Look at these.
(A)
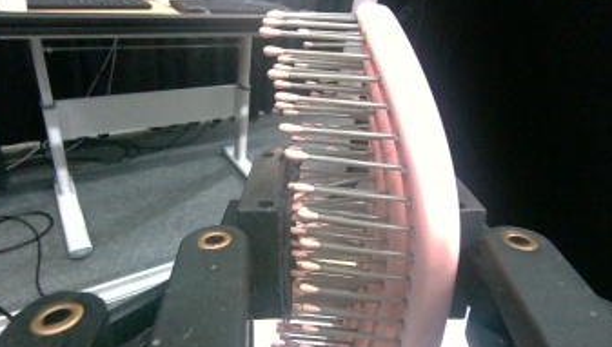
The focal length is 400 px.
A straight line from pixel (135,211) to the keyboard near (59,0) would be 0.78 metres long.
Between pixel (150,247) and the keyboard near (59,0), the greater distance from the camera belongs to pixel (150,247).
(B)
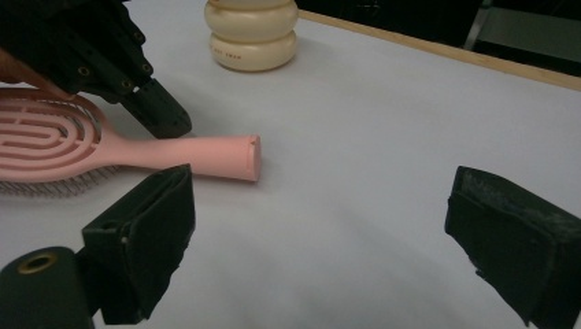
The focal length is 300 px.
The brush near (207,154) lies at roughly 0.19 metres from the camera.
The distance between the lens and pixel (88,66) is 0.16 metres.
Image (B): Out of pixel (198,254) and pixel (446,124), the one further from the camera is pixel (446,124).
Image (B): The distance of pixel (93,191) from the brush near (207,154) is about 0.09 metres.
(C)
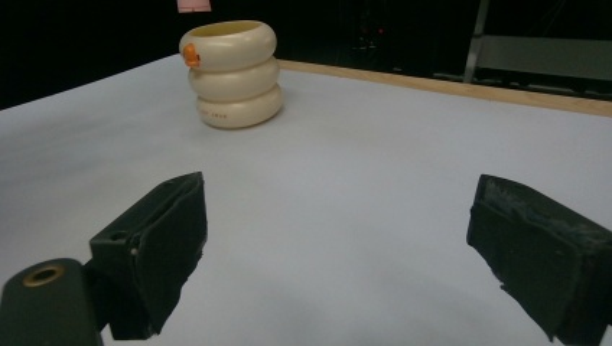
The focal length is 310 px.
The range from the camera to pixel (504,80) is 1.57 metres.
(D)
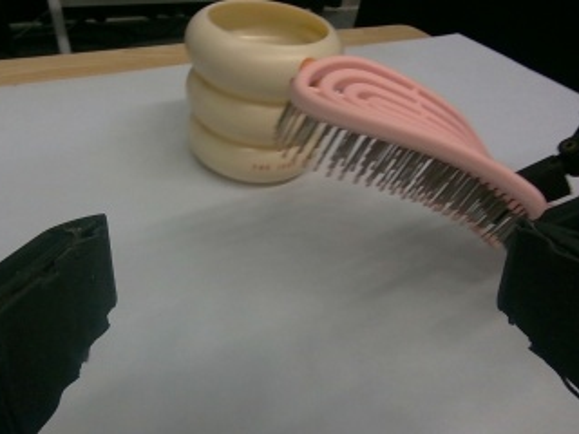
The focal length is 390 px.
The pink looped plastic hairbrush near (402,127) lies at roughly 0.14 metres from the camera.
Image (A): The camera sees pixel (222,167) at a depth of 1.88 metres.
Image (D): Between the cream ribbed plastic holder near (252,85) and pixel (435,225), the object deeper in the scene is pixel (435,225).
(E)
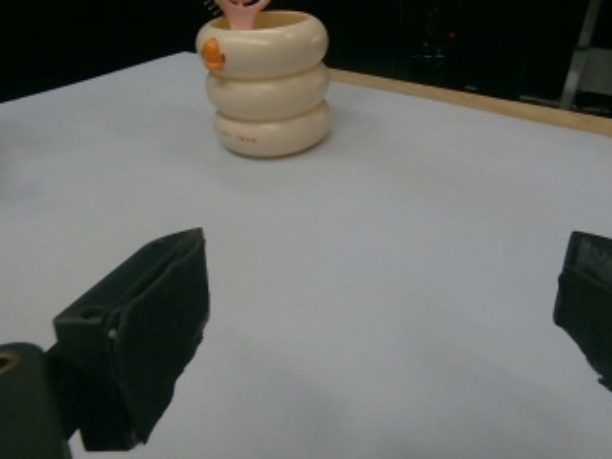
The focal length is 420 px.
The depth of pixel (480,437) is 0.15 metres.
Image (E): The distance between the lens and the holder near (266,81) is 0.31 metres.
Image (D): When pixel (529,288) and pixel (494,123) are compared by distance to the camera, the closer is pixel (529,288).
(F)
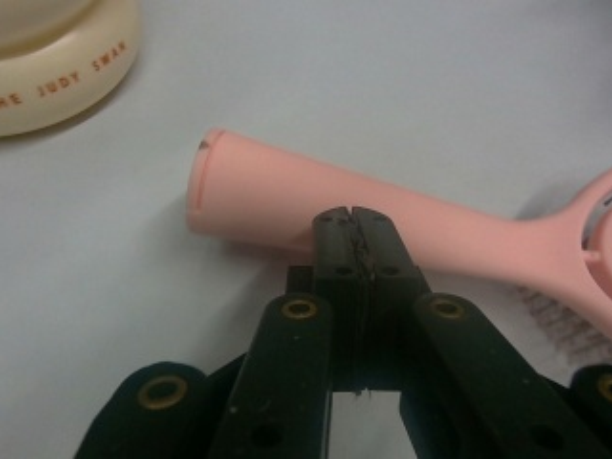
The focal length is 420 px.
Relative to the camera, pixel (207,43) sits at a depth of 0.19 metres.
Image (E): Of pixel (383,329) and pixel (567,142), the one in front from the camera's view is pixel (383,329).
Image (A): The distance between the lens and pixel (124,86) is 1.71 metres.
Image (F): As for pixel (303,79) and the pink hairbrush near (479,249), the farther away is pixel (303,79).
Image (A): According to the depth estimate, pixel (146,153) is 1.92 metres from the camera.
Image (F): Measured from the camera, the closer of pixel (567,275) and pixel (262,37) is pixel (567,275).
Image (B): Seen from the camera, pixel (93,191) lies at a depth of 0.20 metres.
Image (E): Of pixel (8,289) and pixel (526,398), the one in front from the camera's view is pixel (526,398).
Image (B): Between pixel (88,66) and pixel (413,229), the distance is 0.21 metres.
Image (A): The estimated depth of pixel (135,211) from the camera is 1.53 metres.
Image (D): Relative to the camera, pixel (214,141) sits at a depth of 0.26 metres.
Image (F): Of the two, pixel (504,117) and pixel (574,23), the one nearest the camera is pixel (504,117).
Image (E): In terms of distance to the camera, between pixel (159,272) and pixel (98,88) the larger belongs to pixel (98,88).
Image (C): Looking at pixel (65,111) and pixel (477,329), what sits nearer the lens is pixel (477,329).
